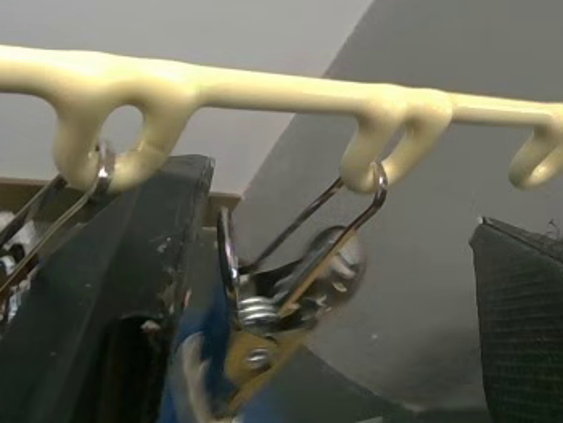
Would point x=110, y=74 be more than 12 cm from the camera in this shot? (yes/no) No
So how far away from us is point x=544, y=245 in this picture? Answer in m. About 0.093 m
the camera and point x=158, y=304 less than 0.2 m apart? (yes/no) Yes
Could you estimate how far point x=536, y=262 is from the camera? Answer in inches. About 3.6 in
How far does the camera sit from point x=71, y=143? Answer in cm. About 8.4 cm
